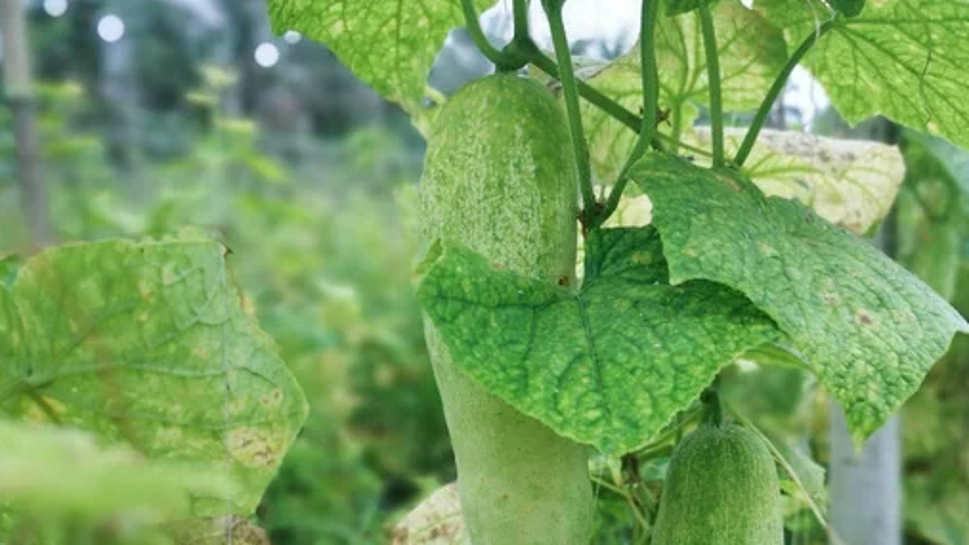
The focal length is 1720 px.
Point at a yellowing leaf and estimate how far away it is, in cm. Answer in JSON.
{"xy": [824, 173], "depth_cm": 78.2}
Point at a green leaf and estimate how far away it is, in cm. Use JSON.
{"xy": [591, 335], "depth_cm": 56.9}
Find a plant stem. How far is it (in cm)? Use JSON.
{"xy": [713, 85], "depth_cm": 64.4}
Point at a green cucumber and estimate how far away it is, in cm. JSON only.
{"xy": [524, 236], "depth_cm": 59.9}
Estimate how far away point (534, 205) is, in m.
0.60
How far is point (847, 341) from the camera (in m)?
0.56
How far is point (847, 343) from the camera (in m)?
0.56
